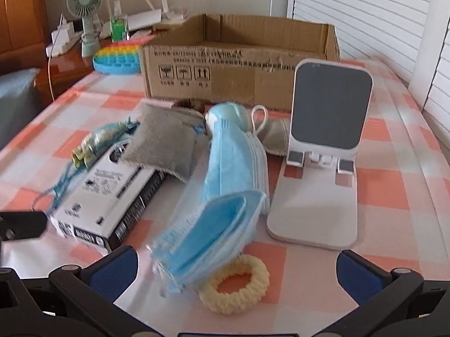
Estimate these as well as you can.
If the camera had to dodge the white phone stand @ (314, 204), which way should it dodge, left or right?

left

Would tapping the white phone stand @ (314, 204) from the left move it closer to the middle of the image?

no

